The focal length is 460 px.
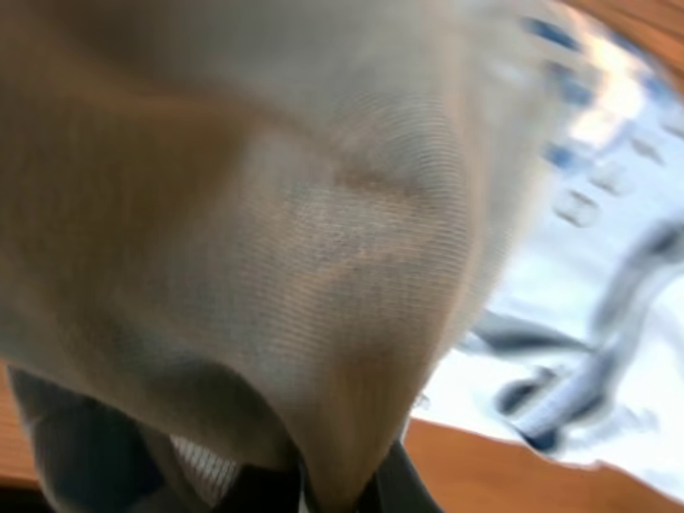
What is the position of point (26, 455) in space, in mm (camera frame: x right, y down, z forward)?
(-192, 121, 273)

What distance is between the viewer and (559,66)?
0.590 ft

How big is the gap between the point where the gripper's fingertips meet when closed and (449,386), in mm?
197

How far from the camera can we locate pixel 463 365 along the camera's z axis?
0.27m

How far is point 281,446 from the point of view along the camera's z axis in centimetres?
7.1

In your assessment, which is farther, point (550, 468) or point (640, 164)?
point (550, 468)

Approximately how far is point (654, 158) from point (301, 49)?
0.16 metres

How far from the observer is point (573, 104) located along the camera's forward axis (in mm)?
188

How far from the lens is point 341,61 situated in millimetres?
166

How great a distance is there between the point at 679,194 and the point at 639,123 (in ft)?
0.16

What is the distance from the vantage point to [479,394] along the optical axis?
0.923 feet

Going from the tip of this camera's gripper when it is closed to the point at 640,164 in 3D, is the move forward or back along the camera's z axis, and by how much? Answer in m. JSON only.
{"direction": "forward", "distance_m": 0.113}

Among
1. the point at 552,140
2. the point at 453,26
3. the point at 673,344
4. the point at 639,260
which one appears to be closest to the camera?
the point at 453,26

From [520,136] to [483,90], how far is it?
2.7cm

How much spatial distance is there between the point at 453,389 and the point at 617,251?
117 mm

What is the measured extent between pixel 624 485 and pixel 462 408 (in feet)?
0.61

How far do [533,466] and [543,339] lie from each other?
0.14m

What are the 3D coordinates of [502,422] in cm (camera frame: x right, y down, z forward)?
(10.2, 10.6, 29.7)

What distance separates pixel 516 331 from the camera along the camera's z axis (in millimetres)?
252

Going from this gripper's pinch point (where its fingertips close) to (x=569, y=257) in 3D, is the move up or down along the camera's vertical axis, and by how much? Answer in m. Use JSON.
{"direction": "up", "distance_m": 0.034}

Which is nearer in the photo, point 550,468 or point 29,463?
point 29,463

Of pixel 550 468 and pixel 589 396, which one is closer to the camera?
pixel 589 396

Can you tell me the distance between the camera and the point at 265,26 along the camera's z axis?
0.16 metres

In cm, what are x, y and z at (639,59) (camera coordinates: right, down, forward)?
(11.6, -7.7, 18.2)

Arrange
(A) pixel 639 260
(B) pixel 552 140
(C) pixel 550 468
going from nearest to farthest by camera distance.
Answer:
(B) pixel 552 140, (A) pixel 639 260, (C) pixel 550 468

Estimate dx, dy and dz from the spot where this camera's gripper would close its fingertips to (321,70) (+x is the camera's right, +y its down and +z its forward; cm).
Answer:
(-0.4, -10.1, 7.1)

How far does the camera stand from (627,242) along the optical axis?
0.23 metres
